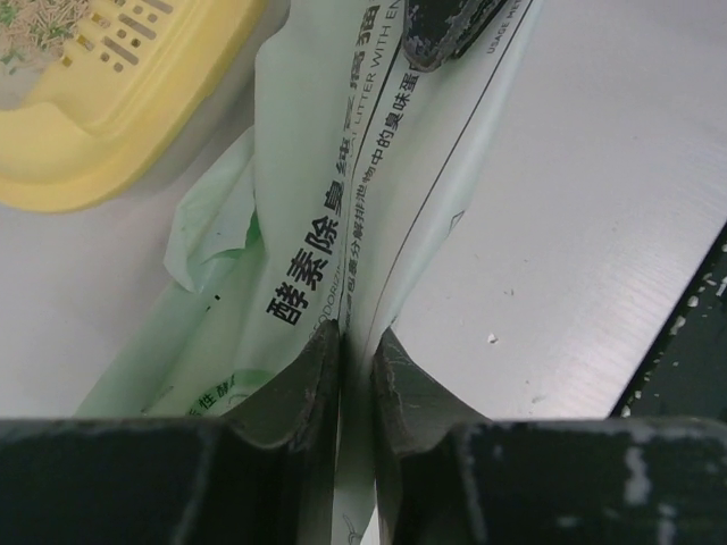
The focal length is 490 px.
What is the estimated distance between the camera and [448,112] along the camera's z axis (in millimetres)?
120

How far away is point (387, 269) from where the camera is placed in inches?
4.75

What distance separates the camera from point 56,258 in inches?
12.25

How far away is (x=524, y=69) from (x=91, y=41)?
0.731 ft

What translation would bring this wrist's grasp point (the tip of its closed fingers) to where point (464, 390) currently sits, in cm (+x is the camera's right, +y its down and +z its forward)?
(5.8, 4.6, 11.9)

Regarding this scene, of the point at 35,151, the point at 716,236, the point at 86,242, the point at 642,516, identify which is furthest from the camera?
the point at 86,242

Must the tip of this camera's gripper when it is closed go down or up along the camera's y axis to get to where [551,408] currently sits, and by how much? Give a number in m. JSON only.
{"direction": "down", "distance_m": 0.054}

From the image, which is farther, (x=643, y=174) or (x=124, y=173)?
(x=643, y=174)

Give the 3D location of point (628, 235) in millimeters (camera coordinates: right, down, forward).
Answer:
(143, -20, 262)

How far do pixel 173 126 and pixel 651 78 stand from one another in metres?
0.252

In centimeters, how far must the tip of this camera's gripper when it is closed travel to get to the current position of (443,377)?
13.6

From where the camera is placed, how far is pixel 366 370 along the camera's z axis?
120 mm

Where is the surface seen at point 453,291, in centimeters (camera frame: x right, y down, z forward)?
(5.0, 1.0, 27.4)

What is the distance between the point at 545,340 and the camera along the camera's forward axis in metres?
0.264

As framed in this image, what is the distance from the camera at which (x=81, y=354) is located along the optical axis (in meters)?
0.303

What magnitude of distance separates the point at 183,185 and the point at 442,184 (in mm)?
230

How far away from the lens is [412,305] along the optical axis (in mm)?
276

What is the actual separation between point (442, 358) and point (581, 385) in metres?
0.074

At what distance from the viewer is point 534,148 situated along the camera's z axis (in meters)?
0.273

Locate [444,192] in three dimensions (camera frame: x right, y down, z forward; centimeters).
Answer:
(1.9, -1.9, 11.6)

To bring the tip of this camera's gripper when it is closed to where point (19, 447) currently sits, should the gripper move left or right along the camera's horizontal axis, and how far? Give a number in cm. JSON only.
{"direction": "left", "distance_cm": 2.1}

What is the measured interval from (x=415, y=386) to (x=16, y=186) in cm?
22.4

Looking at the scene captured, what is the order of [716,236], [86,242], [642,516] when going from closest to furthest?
[642,516], [716,236], [86,242]

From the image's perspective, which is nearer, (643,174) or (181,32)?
(181,32)

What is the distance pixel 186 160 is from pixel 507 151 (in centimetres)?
19.3

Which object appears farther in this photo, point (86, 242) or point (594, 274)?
point (86, 242)

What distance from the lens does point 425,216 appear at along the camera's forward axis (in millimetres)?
117
